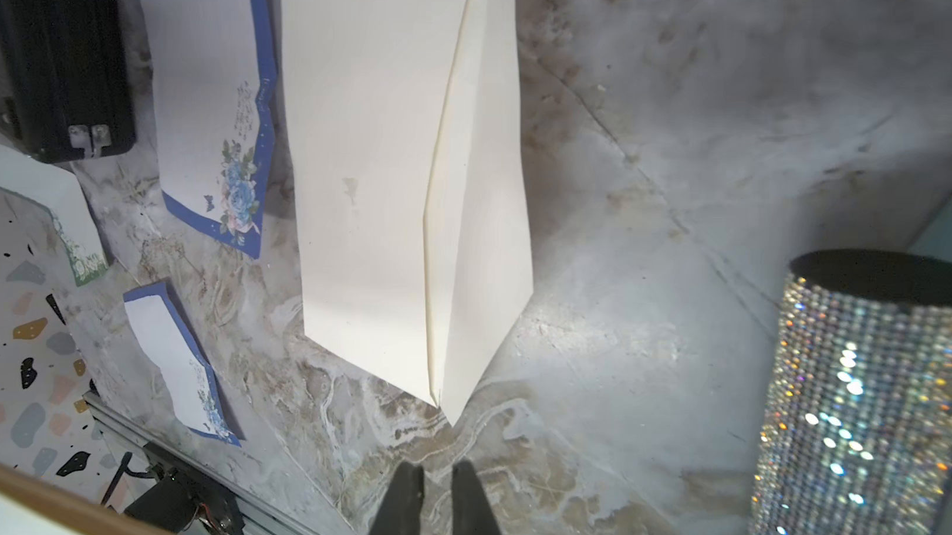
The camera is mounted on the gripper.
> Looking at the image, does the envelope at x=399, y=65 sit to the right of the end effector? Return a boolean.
false
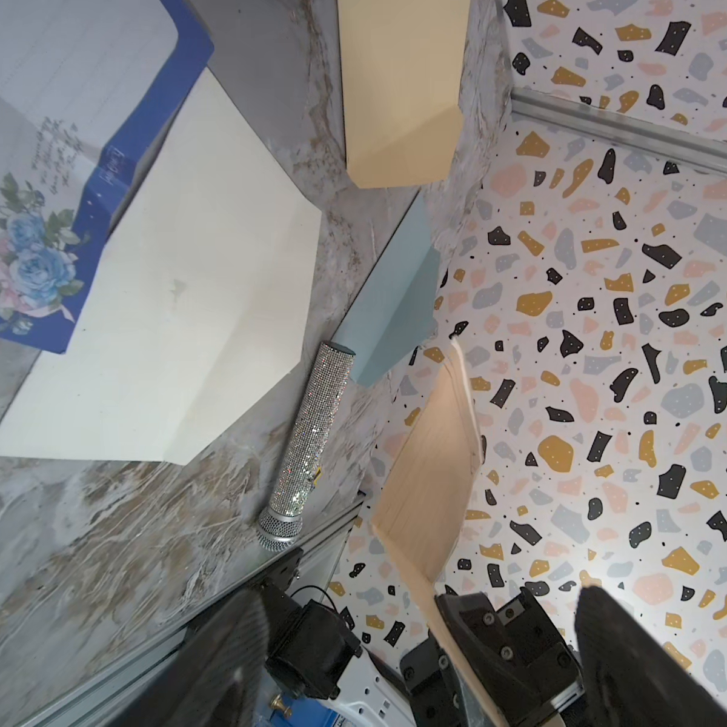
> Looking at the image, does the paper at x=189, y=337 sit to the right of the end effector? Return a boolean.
false
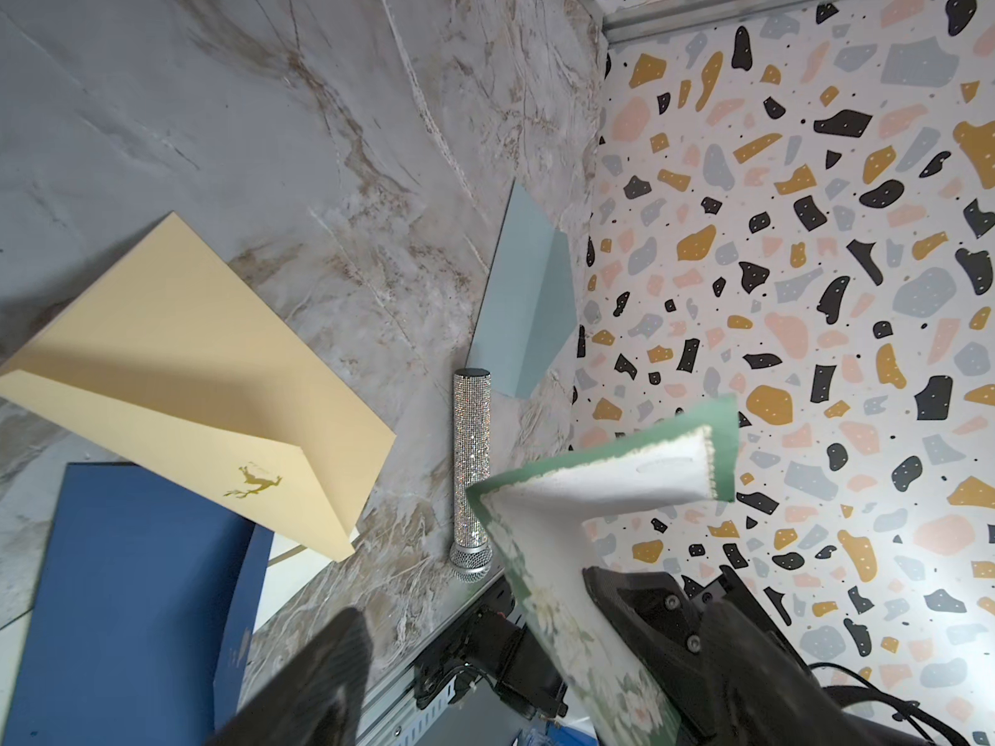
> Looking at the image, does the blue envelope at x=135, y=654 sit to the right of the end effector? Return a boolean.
false
